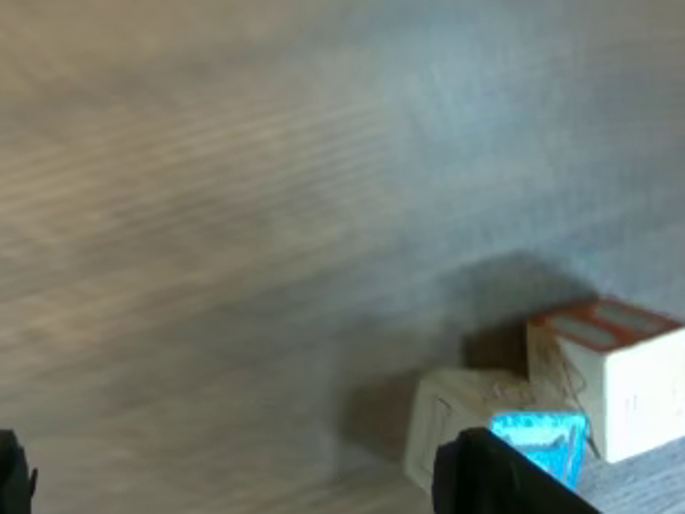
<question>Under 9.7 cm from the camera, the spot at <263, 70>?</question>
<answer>No</answer>
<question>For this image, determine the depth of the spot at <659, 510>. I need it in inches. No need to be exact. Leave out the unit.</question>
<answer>10</answer>
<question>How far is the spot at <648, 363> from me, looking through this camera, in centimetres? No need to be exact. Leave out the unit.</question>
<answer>19</answer>
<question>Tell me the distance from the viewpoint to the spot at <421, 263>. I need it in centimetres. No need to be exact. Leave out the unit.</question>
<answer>19</answer>
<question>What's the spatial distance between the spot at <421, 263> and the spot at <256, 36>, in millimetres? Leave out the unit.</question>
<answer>72</answer>
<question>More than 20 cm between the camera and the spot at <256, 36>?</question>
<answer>No</answer>
